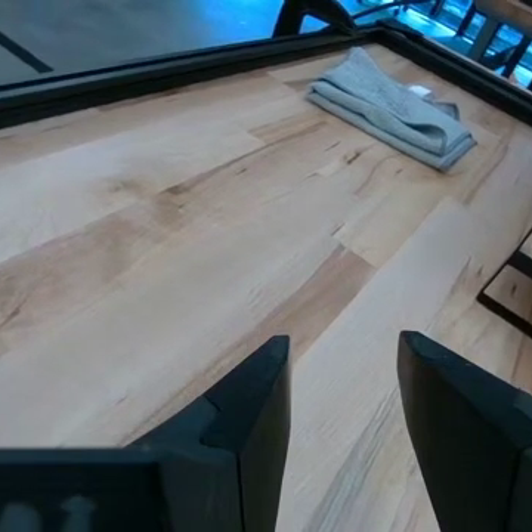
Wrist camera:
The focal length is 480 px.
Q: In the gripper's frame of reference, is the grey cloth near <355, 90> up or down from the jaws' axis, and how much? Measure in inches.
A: Up by 2.4 inches.
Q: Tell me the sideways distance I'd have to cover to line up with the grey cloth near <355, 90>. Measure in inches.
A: Right by 1.7 inches.
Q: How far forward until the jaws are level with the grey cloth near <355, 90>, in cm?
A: 40.9 centimetres.
